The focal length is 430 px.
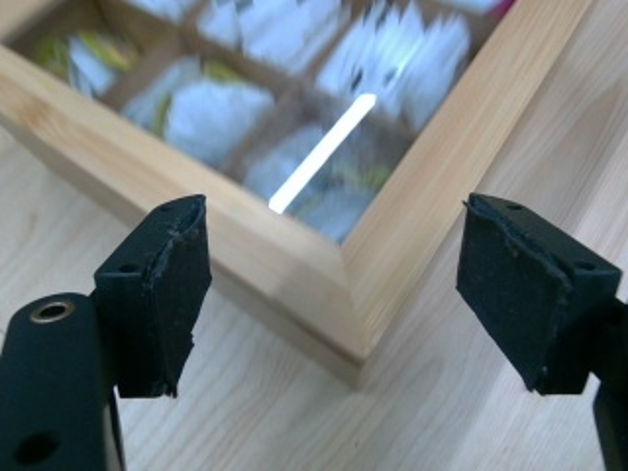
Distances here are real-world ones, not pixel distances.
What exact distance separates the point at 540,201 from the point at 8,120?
25.8 cm

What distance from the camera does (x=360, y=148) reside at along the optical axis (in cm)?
17.8

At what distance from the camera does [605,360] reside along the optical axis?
73 millimetres

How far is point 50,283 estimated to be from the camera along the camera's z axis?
0.735 feet

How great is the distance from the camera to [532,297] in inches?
3.17

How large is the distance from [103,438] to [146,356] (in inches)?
1.11

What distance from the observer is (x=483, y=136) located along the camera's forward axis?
0.15m

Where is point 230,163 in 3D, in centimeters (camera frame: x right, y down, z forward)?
(-3.2, -2.7, 16.1)

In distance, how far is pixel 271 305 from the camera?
5.23 inches

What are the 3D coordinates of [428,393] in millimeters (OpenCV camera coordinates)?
(50, 69, 186)

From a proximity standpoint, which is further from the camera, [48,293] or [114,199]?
[48,293]

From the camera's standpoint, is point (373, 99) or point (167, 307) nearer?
point (167, 307)

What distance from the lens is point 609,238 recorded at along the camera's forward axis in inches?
8.25

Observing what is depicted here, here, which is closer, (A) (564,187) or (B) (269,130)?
(B) (269,130)

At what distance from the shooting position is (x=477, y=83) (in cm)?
16.1

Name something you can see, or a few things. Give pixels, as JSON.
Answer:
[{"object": "tea box", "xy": [181, 189]}]

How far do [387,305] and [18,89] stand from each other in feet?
0.59

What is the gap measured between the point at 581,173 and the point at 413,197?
0.452 ft
